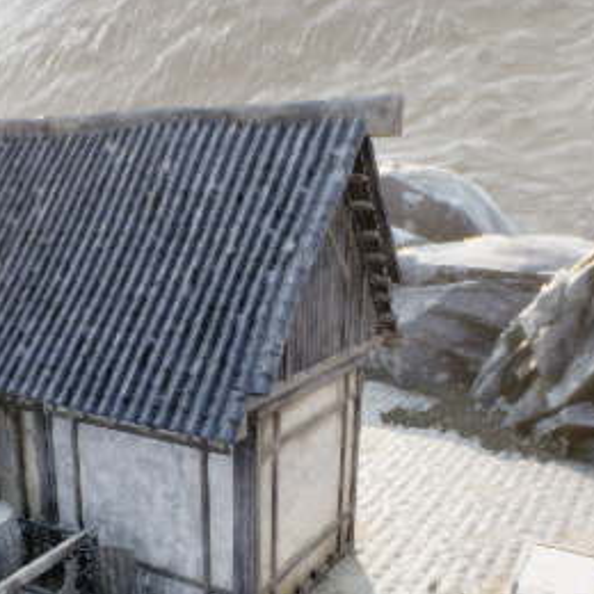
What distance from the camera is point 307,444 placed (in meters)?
8.93

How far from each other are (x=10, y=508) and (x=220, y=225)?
4526 mm

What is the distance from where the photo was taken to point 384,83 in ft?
264

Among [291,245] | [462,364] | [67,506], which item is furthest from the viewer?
[462,364]

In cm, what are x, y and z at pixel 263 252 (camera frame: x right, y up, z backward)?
(-37, 43, -783)

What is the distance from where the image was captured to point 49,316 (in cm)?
845

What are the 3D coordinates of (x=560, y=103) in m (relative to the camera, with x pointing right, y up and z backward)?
(23.39, 16.66, -71.14)

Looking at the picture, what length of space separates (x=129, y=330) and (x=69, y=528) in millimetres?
3236

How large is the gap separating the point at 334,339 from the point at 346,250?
112 cm

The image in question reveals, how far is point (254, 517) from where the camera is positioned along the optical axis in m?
7.83

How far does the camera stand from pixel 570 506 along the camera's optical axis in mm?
12441

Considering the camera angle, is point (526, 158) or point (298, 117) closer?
point (298, 117)

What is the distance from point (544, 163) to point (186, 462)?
55051 mm

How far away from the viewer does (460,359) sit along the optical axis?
758 inches

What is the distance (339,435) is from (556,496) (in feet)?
17.1

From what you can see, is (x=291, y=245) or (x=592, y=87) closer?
(x=291, y=245)

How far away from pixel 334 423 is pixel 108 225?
384 centimetres

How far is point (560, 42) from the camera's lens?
285 feet

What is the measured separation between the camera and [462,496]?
1266 cm

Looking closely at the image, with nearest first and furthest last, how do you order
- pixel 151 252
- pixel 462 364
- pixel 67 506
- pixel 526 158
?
pixel 151 252, pixel 67 506, pixel 462 364, pixel 526 158

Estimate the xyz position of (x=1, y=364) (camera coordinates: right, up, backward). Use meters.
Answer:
(-3.46, -0.80, -8.28)

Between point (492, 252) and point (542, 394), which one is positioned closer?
point (542, 394)

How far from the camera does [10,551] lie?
336 inches
